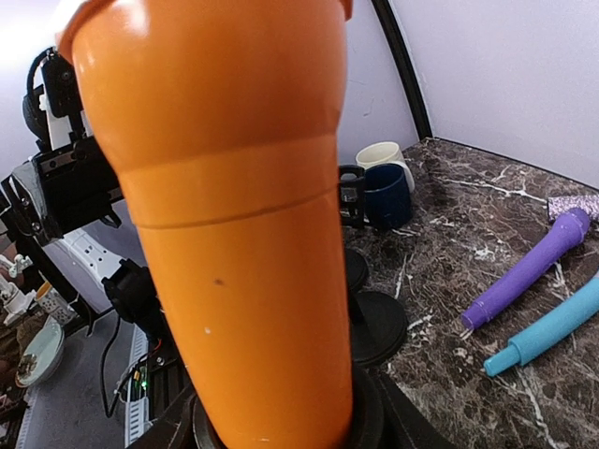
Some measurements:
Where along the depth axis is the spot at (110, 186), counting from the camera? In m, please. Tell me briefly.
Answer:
It's roughly 0.243 metres from the lens.
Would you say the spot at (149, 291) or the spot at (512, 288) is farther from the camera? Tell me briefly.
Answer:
The spot at (149, 291), I'd say.
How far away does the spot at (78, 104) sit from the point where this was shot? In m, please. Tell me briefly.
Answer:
About 0.201 metres from the camera.
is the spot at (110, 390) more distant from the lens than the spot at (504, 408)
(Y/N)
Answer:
Y
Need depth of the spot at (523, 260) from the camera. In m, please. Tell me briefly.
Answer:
Maybe 0.313 metres.
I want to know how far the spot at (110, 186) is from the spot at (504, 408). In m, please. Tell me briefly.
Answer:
Just about 0.415 metres.
